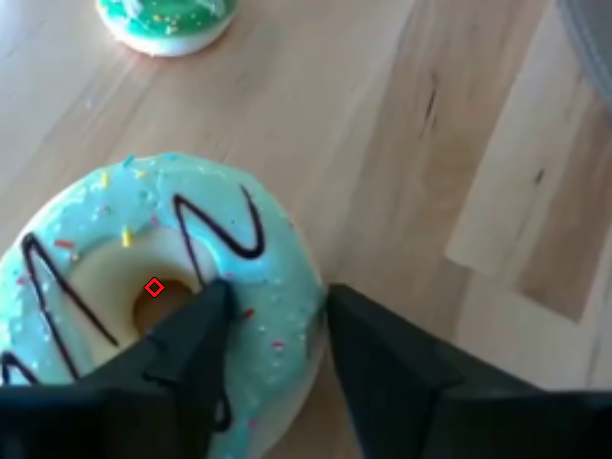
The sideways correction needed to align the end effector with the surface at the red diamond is 35 mm to the left.
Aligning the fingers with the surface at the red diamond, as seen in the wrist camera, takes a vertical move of 4 mm up.
